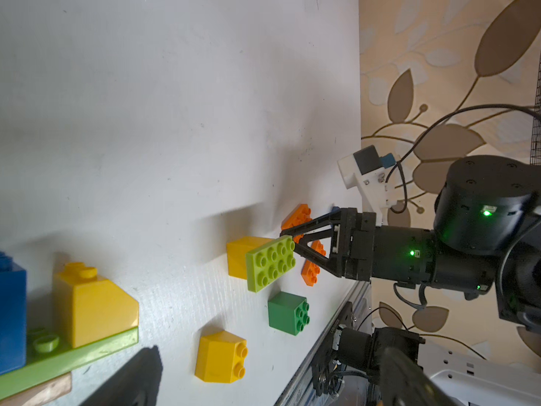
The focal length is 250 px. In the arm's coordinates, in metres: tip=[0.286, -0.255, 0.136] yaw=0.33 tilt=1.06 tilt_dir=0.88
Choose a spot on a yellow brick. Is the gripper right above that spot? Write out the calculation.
Yellow brick: at (95, 310)
Spot straight below the gripper: (144, 314)
Offset right in the image: about -0.024 m
Offset up in the image: about 0.009 m
Image right, in the arm's axes = (cos(yaw), sin(yaw)) = (cos(0.33), sin(0.33)) = (0.946, 0.324)
Image up, in the arm's axes = (-sin(yaw), cos(yaw)) = (-0.324, 0.946)
Move = offset right * image right + offset up * image up = -0.024 * (0.946, 0.324) + 0.009 * (-0.324, 0.946) = (-0.026, 0.001) m
Goal = tip + move = (0.286, -0.255) + (-0.026, 0.001) = (0.260, -0.254) m
Distance to move = sqrt((-0.026)^2 + 0.001^2) = 0.026 m
Lined up (within 0.02 m)? 0.026 >= 0.02, so no
